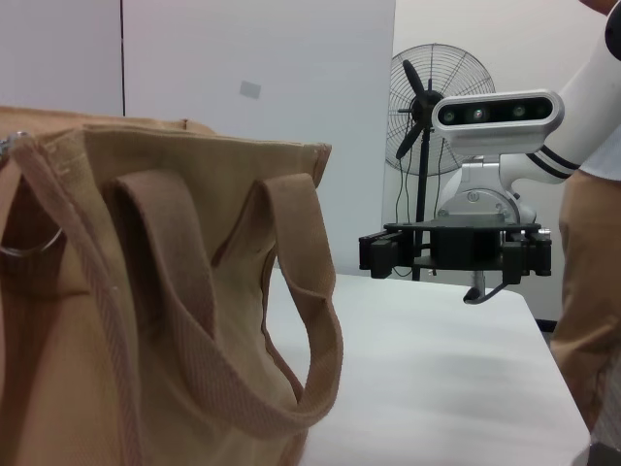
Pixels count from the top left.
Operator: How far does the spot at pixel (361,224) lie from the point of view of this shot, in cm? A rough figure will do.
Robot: 97 cm.
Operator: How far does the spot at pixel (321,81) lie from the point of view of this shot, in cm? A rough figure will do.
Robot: 93 cm.
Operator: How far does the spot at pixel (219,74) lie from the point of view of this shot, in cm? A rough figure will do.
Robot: 94 cm.
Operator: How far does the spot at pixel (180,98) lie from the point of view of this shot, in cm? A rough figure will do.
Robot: 95 cm.
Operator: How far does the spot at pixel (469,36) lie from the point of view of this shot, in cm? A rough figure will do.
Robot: 202 cm.
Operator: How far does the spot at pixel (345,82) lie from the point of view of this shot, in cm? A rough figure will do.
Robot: 92 cm.
